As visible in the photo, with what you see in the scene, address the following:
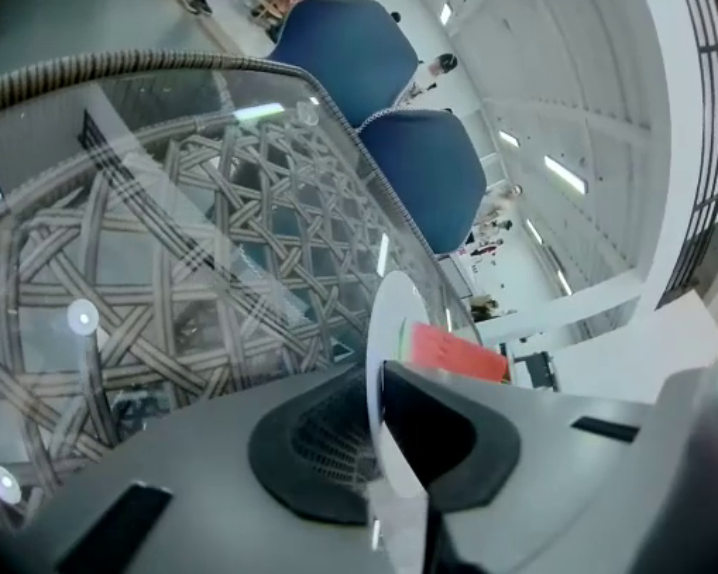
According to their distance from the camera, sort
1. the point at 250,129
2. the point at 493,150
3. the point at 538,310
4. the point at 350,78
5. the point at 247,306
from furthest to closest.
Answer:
1. the point at 493,150
2. the point at 538,310
3. the point at 350,78
4. the point at 250,129
5. the point at 247,306

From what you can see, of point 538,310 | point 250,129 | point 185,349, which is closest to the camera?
point 185,349

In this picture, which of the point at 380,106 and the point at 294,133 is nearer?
the point at 294,133

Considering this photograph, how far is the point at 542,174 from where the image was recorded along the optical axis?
9.598 feet

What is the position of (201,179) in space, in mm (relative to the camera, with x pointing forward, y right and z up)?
(88, -82, 52)

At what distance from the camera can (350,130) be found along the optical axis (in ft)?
0.762

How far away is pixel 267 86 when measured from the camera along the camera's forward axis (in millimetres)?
136

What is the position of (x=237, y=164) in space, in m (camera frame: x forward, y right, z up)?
(0.108, -0.075, 0.072)

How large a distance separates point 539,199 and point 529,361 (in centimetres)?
384.0

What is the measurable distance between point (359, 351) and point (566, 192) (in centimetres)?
445.4

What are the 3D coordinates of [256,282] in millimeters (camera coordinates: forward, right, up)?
(104, -52, 1)

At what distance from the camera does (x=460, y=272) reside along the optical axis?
1620mm

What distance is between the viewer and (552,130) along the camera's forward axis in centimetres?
195.8

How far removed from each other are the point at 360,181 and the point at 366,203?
0.033m

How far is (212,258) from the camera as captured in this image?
8.8 cm

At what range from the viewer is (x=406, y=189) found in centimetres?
50.5

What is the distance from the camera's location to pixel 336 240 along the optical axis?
0.167 m

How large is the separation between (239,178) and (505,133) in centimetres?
573.1

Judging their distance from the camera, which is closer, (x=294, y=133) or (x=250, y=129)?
(x=250, y=129)

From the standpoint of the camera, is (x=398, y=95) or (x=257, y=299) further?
(x=398, y=95)

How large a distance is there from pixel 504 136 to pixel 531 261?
9.916 feet

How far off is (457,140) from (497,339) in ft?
7.532

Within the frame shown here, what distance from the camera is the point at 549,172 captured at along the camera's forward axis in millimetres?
2680
